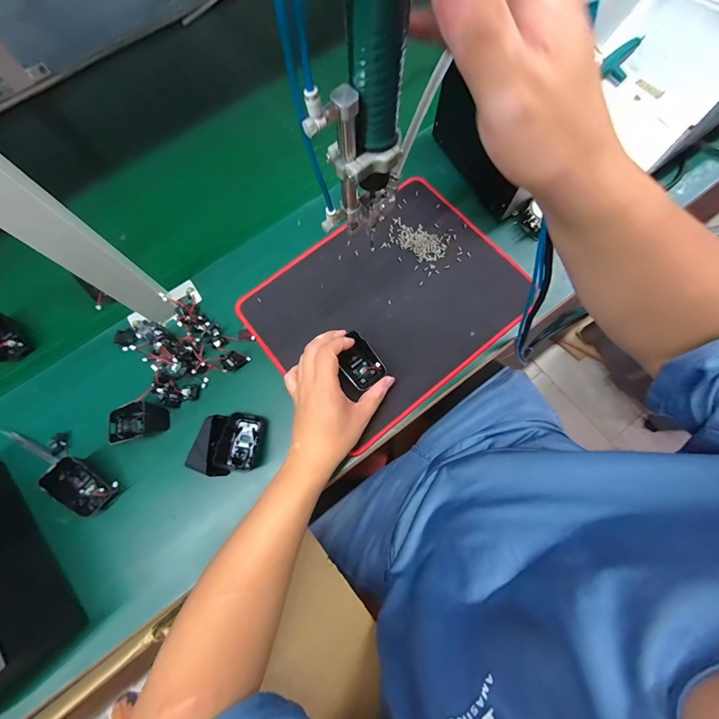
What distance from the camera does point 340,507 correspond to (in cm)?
65.1

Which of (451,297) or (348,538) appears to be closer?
(451,297)

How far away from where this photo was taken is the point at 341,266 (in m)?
0.490

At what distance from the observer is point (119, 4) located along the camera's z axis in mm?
641

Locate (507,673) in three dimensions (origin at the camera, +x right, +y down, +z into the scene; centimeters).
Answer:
(10.1, 21.3, 23.5)

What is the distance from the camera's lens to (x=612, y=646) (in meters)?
0.197

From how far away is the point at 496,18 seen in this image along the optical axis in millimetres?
136

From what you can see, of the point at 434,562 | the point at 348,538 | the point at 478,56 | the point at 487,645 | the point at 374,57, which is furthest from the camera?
the point at 348,538

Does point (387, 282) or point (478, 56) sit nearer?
point (478, 56)

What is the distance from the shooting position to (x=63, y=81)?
24.12 inches

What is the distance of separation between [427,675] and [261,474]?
0.893ft

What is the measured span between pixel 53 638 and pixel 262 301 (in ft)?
1.396

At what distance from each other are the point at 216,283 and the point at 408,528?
1.431ft

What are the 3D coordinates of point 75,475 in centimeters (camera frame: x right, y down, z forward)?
(-34.2, 14.0, 41.7)

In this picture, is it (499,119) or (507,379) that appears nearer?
(499,119)

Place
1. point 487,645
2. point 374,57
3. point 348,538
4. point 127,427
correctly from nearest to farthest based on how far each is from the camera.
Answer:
point 374,57 < point 487,645 < point 127,427 < point 348,538

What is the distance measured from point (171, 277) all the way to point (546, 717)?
57.0cm

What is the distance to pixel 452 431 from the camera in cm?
60.1

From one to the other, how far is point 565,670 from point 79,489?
502 millimetres

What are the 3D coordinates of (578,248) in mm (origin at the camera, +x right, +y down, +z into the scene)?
(151, -76, 239)

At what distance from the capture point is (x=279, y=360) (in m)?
0.458

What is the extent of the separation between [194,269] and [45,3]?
649 mm

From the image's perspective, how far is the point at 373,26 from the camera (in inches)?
7.04
